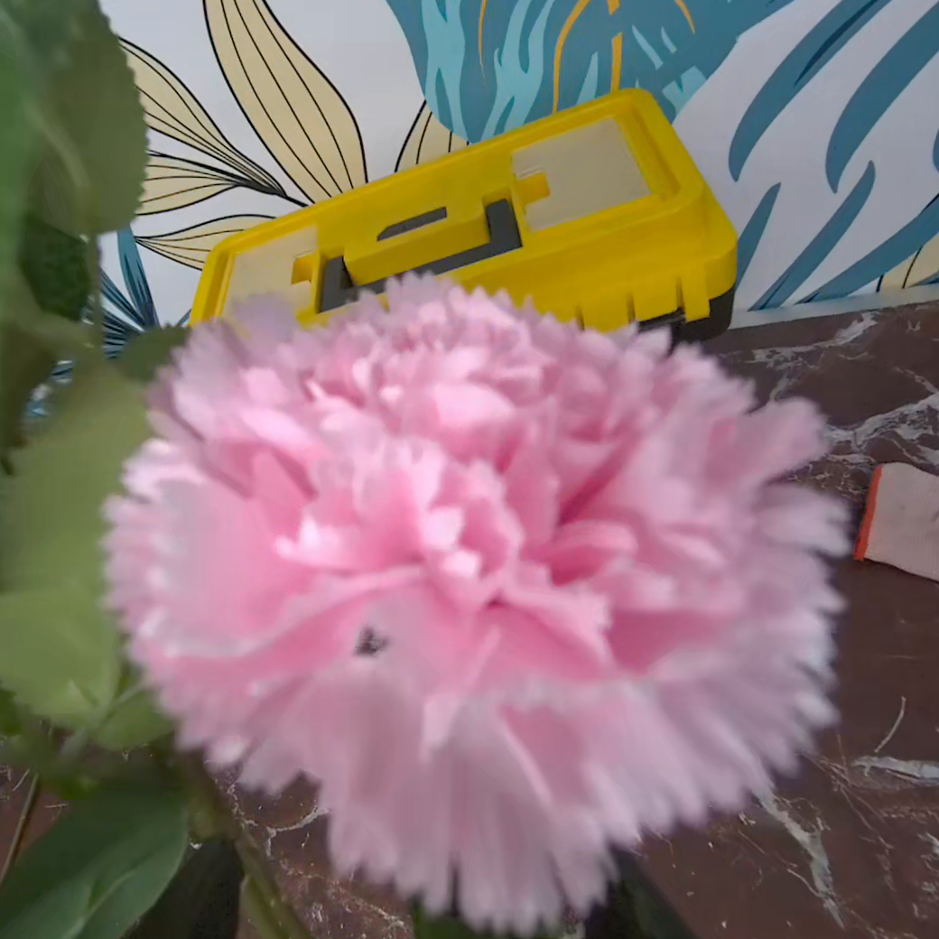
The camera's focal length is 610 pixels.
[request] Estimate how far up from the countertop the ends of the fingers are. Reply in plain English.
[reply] The fingertips are 28.6 cm off the countertop.
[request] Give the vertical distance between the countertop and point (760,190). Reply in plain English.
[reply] Point (760,190) is 8.4 cm above the countertop.
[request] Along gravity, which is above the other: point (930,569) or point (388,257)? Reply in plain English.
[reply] The one that's higher is point (388,257).
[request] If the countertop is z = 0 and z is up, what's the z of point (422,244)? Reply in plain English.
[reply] Measured up from the countertop, point (422,244) is at 17.6 cm.
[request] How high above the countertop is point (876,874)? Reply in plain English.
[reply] Measured up from the countertop, point (876,874) is at 0.0 cm.
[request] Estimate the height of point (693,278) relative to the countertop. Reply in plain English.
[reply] Measured up from the countertop, point (693,278) is at 15.0 cm.
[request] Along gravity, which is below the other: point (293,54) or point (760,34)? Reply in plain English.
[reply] The one that's lower is point (760,34).
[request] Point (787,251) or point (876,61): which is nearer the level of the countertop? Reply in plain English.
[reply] The one that's lower is point (787,251).
